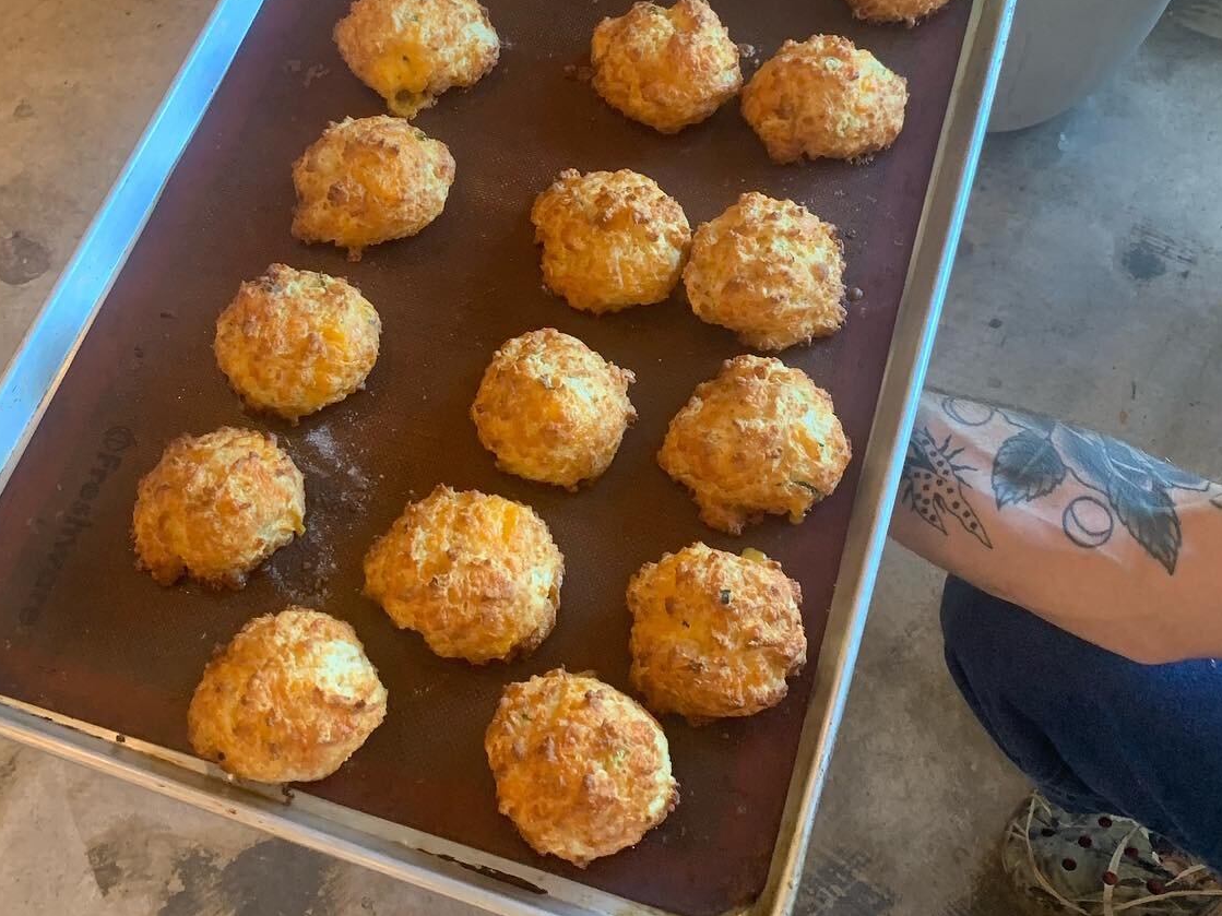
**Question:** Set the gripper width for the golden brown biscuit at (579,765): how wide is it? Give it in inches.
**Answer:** 4

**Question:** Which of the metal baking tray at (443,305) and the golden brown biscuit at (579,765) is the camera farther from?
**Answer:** metal baking tray

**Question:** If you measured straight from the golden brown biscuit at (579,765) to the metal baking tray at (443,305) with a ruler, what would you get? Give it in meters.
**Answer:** 0.33

